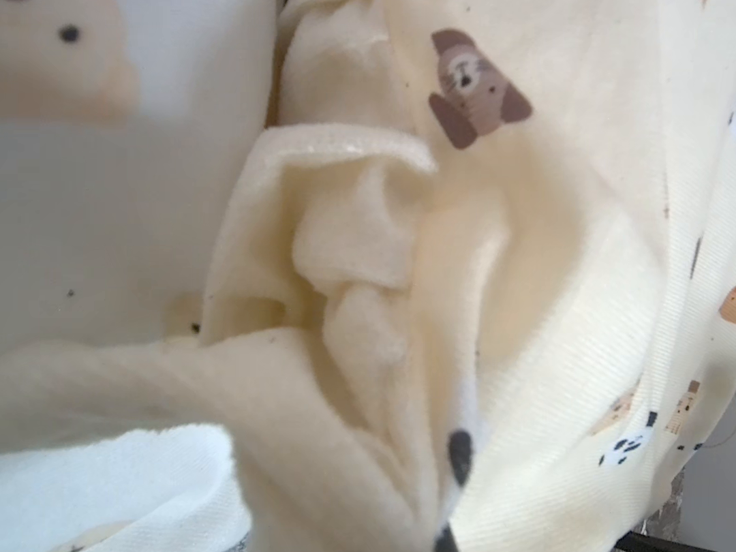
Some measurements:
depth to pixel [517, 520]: 13 cm
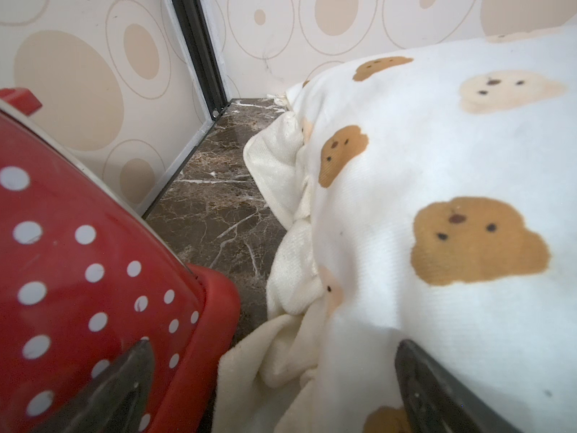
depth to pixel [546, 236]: 8 cm
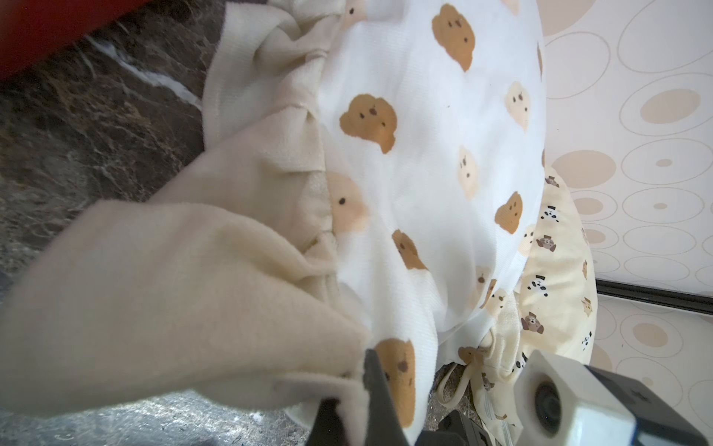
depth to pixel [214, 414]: 18 cm
